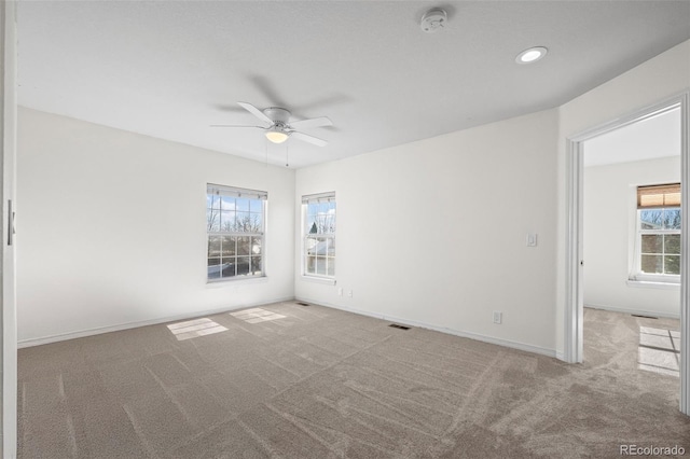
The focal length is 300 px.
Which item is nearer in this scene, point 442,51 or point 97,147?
point 442,51

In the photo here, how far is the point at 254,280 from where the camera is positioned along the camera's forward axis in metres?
5.02

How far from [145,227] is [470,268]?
4.14 metres

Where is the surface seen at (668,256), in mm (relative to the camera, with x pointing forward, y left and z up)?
(4750, -5171, -439)

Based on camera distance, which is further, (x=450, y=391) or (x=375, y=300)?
(x=375, y=300)

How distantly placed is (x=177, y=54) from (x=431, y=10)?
1761mm

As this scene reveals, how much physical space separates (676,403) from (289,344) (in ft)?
10.5

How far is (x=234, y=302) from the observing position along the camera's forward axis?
4770mm

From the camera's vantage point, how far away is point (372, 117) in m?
3.27

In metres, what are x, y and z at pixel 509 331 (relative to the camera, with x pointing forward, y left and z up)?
(3.24, -1.79, -1.11)

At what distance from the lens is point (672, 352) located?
3.07m

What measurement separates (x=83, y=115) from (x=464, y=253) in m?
4.59

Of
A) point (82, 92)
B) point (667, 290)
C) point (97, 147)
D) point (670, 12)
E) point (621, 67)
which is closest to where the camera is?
point (670, 12)

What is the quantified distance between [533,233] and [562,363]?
4.16 feet

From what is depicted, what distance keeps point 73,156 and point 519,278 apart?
5.13 m

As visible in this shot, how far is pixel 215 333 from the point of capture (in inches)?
143

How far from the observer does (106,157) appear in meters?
3.57

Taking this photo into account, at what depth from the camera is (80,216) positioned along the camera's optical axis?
341cm

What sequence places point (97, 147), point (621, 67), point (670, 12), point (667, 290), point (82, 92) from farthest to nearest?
1. point (667, 290)
2. point (97, 147)
3. point (82, 92)
4. point (621, 67)
5. point (670, 12)

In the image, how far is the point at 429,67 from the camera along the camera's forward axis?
2277mm

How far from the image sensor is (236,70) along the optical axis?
234 cm

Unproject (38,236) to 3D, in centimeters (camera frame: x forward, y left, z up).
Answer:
(317, 326, -7)

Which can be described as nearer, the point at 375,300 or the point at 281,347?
the point at 281,347
